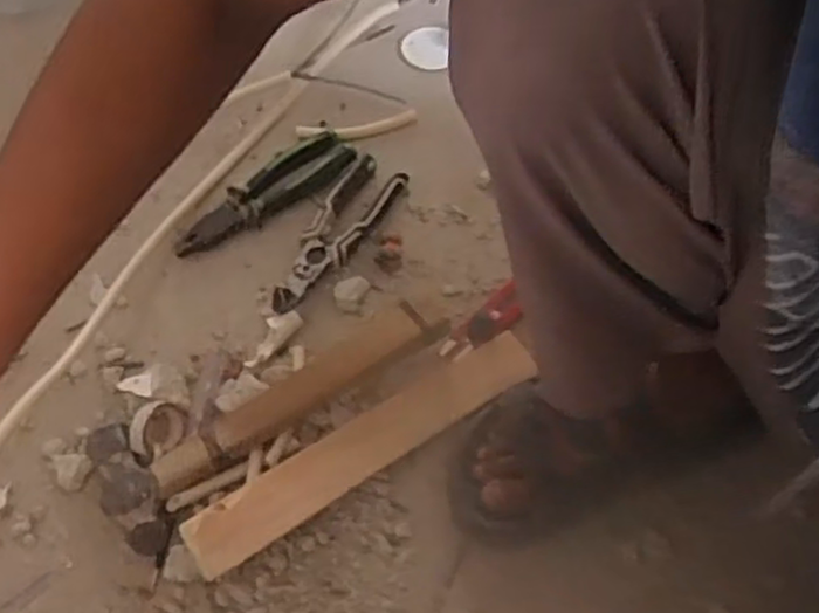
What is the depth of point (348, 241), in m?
0.77
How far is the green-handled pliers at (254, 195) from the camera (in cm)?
81.7
